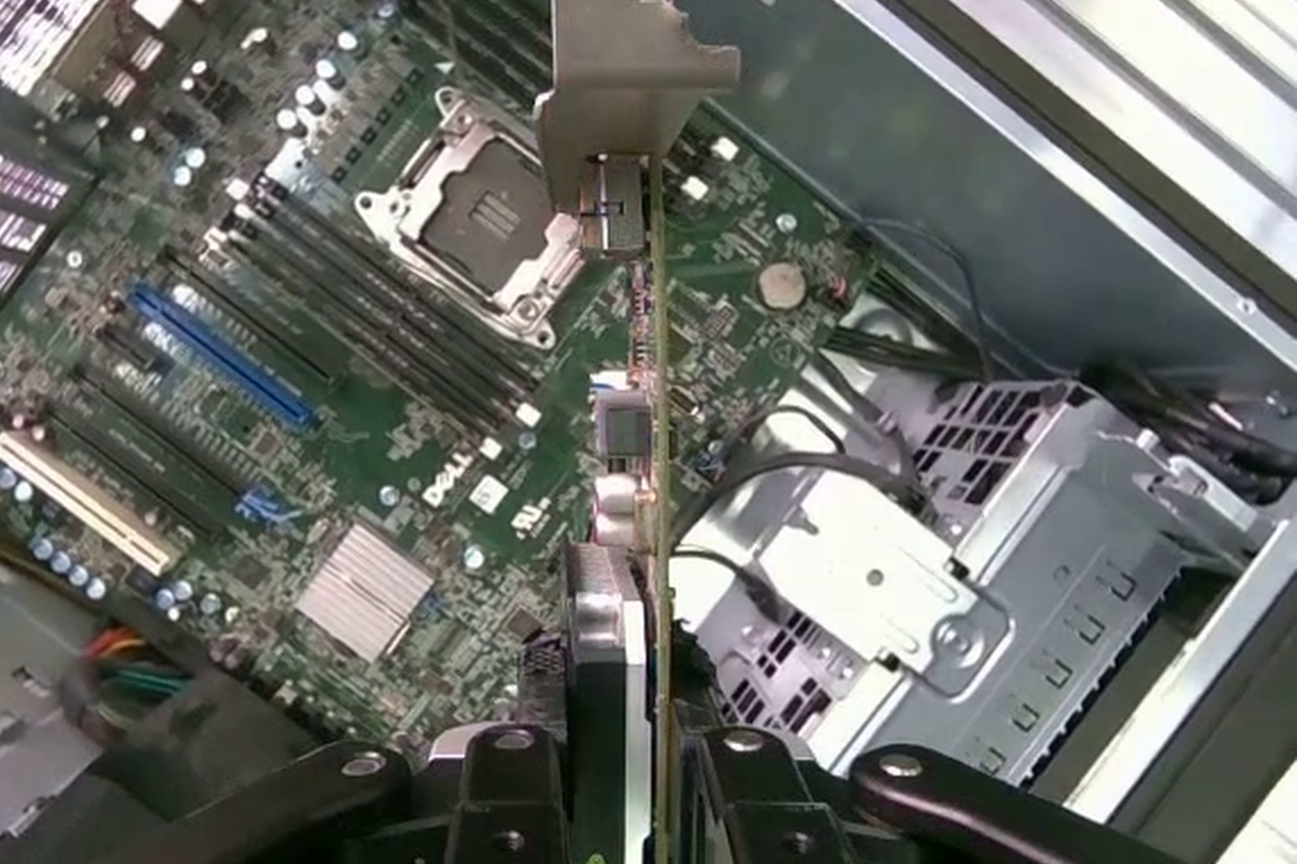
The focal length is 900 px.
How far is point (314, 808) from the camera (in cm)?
9.0
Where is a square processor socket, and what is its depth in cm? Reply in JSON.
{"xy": [470, 225], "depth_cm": 37.5}
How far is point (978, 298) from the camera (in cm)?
36.3
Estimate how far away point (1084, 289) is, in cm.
29.0
